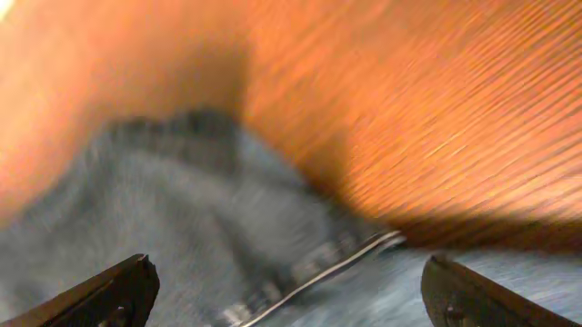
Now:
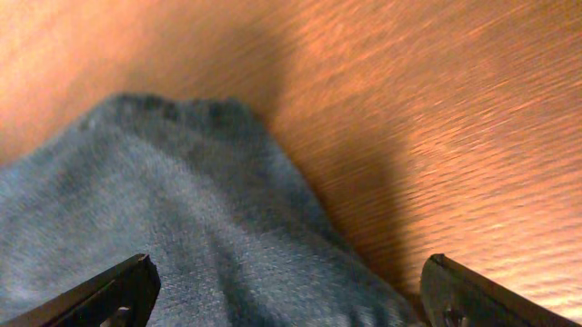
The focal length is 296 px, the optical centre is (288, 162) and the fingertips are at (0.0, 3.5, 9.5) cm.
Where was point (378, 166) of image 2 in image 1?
[335, 129]
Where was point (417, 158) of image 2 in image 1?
[363, 114]
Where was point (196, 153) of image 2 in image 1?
[185, 153]
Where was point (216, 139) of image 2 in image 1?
[200, 140]
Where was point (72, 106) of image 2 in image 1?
[74, 140]
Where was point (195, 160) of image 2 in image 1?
[187, 160]
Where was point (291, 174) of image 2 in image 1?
[268, 153]
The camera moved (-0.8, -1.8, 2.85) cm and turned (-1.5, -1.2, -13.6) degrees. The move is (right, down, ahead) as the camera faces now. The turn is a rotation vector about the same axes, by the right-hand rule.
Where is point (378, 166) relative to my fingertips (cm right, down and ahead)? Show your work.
Match in image 1: (335, 129)
Lens distortion: small
Corrected for the turn = (335, 129) rotated by (1.5, 1.2, 13.6) degrees = (349, 134)
Shift in y = 134 - 166 = -32 px
Pixels from centre = 134 - 162 = -28 px
Depth = (focal length * move down - pixels from centre * move ahead) / shift = (296 * (-1.8) - (-28) * 2.85) / (-32) = (-532.8 - (-79.8)) / (-32) = -453 / (-32) = 14.2 cm
Right of the camera = (x - centre x) * depth / focal length = (378 - 288) * 14.2 / 296 = 4.3 cm
Down from the camera = (y - centre y) * depth / focal length = (166 - 162) * 14.2 / 296 = 0.2 cm
From the fingertips = (right, down, depth) - fingertips = (4.3, 0.2, 14.2) - (0.0, 3.5, 9.5) = (4.3, -3.3, 4.7) cm
Between the fingers? no
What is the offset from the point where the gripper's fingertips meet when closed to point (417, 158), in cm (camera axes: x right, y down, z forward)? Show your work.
Match in image 1: (363, 114)
Lens distortion: small
Corrected for the turn = (363, 114) rotated by (1.5, 1.2, 13.6) degrees = (380, 126)
Shift in x = 380 - 417 = -37 px
Pixels from centre = 380 - 288 = 92 px
Depth = (focal length * move right - pixels from centre * move ahead) / shift = (296 * (-0.8) - 92 * 2.85) / (-37) = (-236.8 - 262.2) / (-37) = -499 / (-37) = 13.5 cm
Right of the camera = (x - centre x) * depth / focal length = (417 - 288) * 13.5 / 296 = 5.9 cm
Down from the camera = (y - centre y) * depth / focal length = (158 - 162) * 13.5 / 296 = -0.2 cm
From the fingertips = (right, down, depth) - fingertips = (5.9, -0.2, 13.5) - (0.0, 3.5, 9.5) = (5.9, -3.7, 4.0) cm
Between the fingers? no
